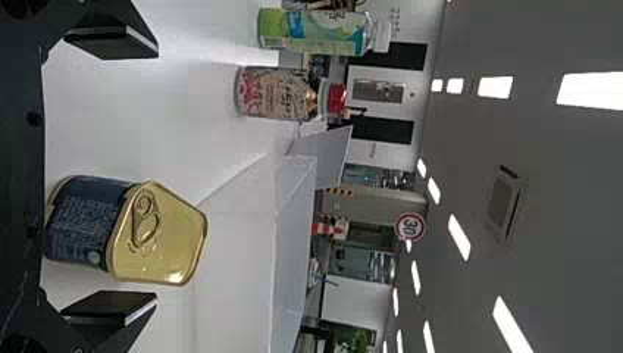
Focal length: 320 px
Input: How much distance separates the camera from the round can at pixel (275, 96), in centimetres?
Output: About 38.5 cm
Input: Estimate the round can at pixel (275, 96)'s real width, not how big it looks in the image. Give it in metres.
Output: About 0.061 m
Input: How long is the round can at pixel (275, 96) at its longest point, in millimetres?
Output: About 99 mm
